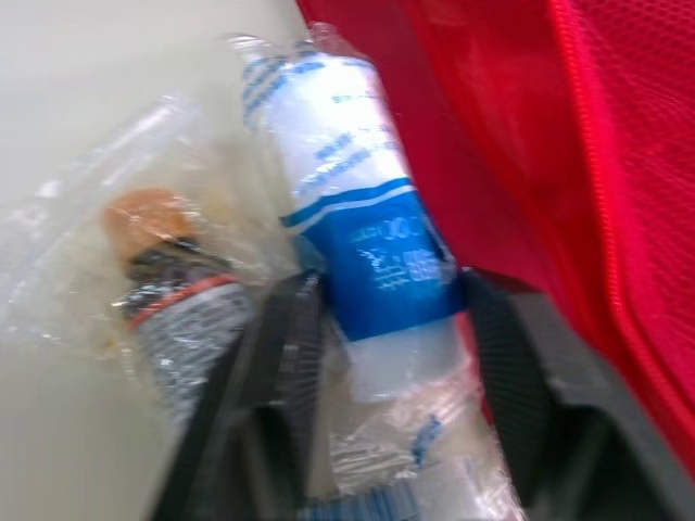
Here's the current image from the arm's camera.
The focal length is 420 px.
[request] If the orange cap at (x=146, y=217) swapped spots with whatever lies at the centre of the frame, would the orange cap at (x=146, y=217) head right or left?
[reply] right
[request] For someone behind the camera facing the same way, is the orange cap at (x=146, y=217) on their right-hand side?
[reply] no
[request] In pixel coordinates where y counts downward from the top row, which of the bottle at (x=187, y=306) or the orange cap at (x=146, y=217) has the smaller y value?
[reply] the orange cap
